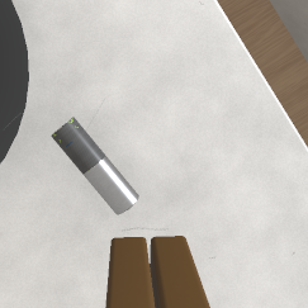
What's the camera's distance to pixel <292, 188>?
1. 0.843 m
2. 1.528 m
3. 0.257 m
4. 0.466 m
3
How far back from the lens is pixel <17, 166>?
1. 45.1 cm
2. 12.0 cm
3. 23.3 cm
3
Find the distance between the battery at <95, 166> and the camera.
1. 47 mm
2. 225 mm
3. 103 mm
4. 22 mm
2
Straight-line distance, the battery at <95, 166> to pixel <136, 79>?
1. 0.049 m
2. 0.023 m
1
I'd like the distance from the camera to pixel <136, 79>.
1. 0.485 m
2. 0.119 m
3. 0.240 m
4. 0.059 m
3
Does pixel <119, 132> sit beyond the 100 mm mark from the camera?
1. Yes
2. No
1
